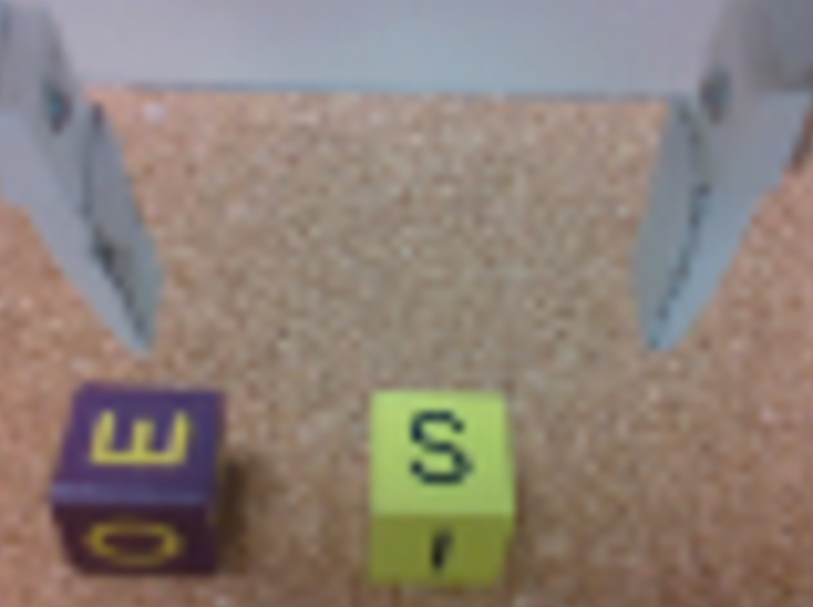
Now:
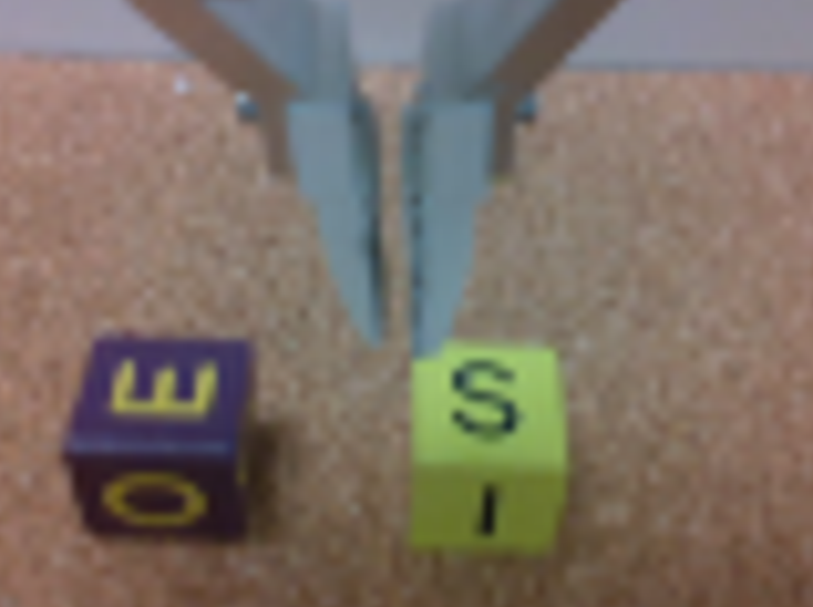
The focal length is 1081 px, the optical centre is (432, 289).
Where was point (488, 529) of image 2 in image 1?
[441, 565]
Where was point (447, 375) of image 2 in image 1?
[406, 425]
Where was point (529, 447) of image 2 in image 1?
[478, 495]
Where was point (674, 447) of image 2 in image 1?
[613, 479]
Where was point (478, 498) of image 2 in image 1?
[429, 544]
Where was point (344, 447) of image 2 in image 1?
[310, 481]
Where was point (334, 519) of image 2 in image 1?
[300, 552]
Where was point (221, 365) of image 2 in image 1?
[192, 415]
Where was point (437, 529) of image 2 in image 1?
[393, 565]
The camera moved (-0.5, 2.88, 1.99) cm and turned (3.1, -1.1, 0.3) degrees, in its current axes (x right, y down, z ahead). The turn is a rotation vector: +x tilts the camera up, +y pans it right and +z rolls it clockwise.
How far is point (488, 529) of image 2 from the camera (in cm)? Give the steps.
Match in image 1: (441, 565)
Lens distortion: small
Without the rotation = (441, 565) rotated by (-3.1, 1.1, -0.3) degrees = (464, 628)
Parallax in y = 628 - 529 = 99 px
Pixels from centre = 628 - 289 = 339 px
Depth = (focal length * move down - pixels from centre * move ahead) / parallax = (1081 * 2.88 - 339 * 1.99) / 99 = (3113.28 - 674.61) / 99 = 2438.67 / 99 = 24.6 cm
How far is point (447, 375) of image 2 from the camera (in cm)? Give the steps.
Match in image 1: (406, 425)
Lens distortion: small
Without the rotation = (406, 425) rotated by (-3.1, 1.1, -0.3) degrees = (428, 485)
Parallax in y = 485 - 375 = 110 px
Pixels from centre = 485 - 289 = 196 px
Depth = (focal length * move down - pixels from centre * move ahead) / parallax = (1081 * 2.88 - 196 * 1.99) / 110 = (3113.28 - 390.04) / 110 = 2723.24 / 110 = 24.8 cm
